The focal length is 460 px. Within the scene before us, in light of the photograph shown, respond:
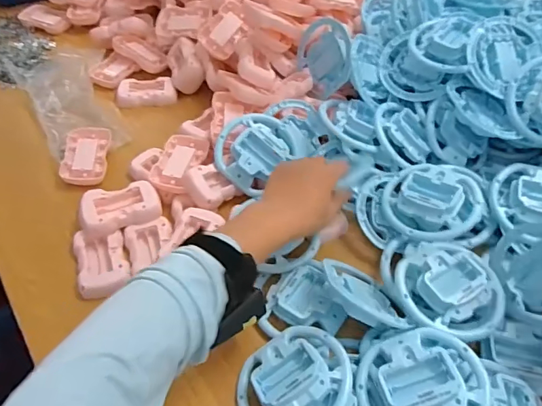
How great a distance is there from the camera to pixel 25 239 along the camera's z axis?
1.724ft

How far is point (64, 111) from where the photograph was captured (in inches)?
25.73

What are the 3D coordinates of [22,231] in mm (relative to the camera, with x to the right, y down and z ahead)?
(-288, 33, 531)

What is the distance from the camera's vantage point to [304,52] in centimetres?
64.4

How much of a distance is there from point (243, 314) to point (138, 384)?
13.9 cm

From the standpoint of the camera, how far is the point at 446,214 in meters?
0.486

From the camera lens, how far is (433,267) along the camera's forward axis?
44.4 centimetres

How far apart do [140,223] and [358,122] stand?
0.284m

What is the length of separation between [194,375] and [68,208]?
10.91 inches

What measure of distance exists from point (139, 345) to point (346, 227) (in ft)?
1.034

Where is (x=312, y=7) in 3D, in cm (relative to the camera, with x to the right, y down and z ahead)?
(6.1, -29.1, 68.2)

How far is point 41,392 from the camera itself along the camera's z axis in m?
0.234

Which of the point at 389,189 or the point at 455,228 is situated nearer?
the point at 455,228

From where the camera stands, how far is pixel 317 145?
1.961ft

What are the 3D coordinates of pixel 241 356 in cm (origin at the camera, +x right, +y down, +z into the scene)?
(-2.8, 14.7, 44.2)

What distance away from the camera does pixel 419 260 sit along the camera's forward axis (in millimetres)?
458

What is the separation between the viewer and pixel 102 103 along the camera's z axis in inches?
26.35

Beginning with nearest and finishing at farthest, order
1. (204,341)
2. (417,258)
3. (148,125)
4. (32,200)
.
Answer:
(204,341)
(417,258)
(32,200)
(148,125)

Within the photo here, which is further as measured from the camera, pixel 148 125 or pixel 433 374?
pixel 148 125

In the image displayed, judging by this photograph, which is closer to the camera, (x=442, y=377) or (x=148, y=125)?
(x=442, y=377)

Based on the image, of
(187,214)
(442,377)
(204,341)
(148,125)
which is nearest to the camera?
(204,341)

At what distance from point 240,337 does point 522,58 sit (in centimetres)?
46.1

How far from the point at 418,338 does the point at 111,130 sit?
0.467m
